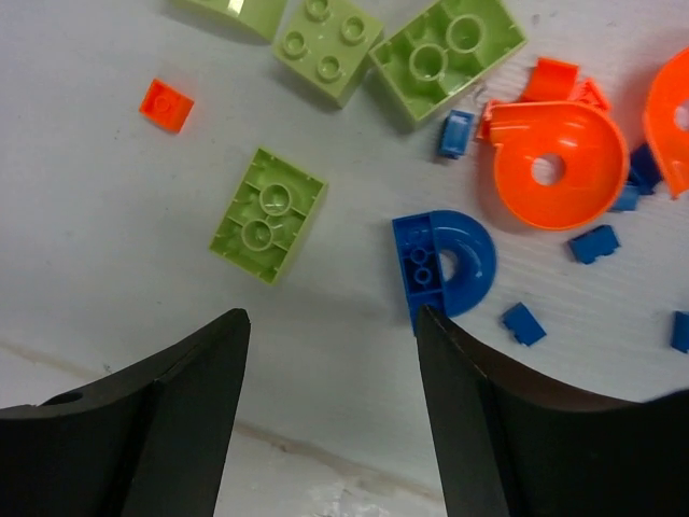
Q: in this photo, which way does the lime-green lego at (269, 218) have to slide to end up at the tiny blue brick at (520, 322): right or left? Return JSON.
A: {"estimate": "right"}
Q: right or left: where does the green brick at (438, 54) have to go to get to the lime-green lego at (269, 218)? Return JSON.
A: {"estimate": "left"}
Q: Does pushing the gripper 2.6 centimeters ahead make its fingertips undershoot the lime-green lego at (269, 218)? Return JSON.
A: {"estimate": true}
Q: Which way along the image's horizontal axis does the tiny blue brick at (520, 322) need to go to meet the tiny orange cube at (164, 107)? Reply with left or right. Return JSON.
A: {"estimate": "left"}
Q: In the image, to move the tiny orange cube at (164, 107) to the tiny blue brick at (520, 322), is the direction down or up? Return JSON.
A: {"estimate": "down"}
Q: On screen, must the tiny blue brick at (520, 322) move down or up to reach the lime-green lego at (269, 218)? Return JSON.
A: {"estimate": "up"}
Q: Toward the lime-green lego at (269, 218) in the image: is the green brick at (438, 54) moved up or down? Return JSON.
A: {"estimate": "down"}
